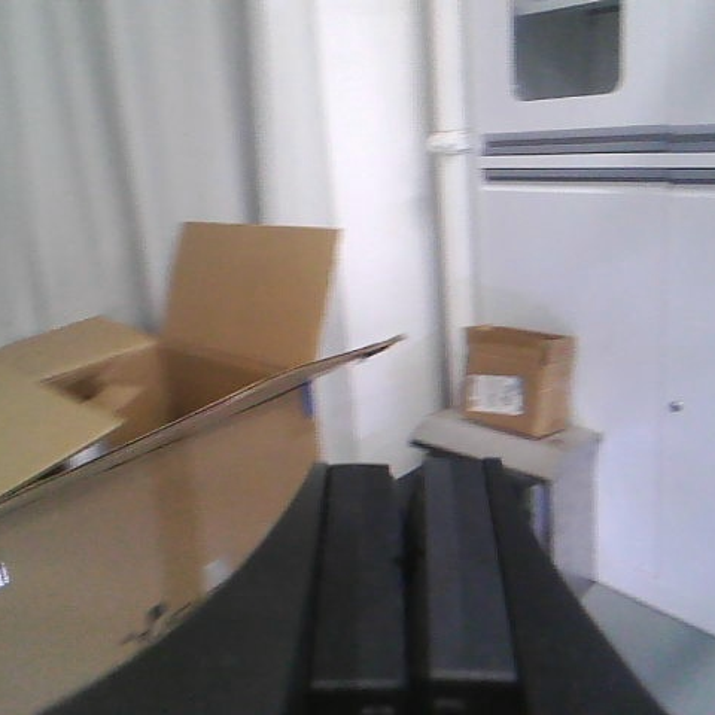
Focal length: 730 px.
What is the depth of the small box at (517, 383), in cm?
144.6
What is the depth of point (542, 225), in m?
1.467
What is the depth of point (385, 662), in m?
0.075
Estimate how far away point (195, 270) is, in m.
1.263
